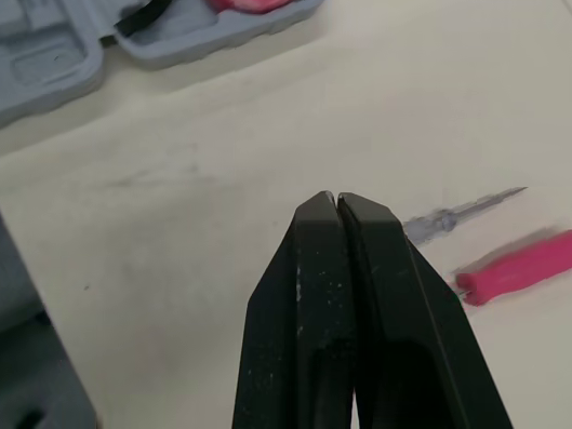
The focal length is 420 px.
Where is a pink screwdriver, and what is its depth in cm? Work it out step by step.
Pixel: (518, 269)
Endpoints: (517, 249), (531, 284)
Apparent span = sqrt((531 - 517)^2 + (284 - 249)^2) = 38 px
Actual span: about 2.1 cm
Depth = focal length * actual span / apparent span = 420 * 2.1 / 38 = 23.2 cm
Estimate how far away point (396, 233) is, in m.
0.073
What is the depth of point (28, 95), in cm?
18.1
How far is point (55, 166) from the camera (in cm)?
19.5
